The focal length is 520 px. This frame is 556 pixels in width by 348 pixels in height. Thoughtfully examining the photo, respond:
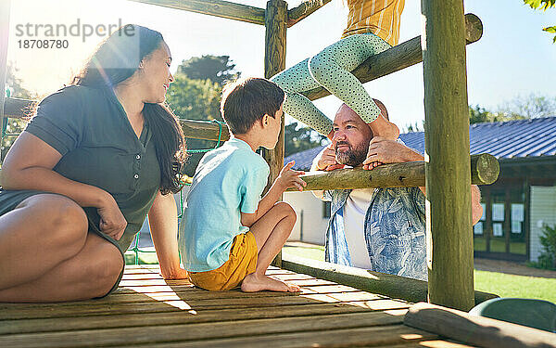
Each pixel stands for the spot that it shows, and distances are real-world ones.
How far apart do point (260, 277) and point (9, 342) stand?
1.06 m

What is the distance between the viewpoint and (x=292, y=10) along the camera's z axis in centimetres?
332

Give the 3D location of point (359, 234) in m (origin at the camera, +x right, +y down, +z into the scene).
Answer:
(0.45, 0.34, 2.88)

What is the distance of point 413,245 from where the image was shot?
2648 millimetres

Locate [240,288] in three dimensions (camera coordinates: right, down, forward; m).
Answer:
(-0.16, 0.48, 2.15)

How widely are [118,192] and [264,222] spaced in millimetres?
600

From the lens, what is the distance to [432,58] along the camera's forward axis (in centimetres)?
173

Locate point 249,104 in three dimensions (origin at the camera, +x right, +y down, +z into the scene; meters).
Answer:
(-0.12, -0.30, 2.23)

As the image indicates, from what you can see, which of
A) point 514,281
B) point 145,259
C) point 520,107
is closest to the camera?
point 514,281

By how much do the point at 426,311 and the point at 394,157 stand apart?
95 cm

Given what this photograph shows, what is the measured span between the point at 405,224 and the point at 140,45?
1.55m

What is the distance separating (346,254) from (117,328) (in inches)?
70.9

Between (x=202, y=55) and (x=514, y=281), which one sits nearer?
(x=514, y=281)

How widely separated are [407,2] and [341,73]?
74 centimetres

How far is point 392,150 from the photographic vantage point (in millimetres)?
2338

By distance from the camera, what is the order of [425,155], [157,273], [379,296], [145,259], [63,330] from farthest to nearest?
1. [145,259]
2. [157,273]
3. [379,296]
4. [425,155]
5. [63,330]

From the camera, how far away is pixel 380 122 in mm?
2551

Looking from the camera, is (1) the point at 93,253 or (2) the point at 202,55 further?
(2) the point at 202,55

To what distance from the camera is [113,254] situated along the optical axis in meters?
1.83

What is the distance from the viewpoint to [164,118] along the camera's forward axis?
224 cm

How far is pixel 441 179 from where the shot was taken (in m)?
1.67

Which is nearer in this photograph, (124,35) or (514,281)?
(124,35)

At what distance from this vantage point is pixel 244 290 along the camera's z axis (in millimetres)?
2062
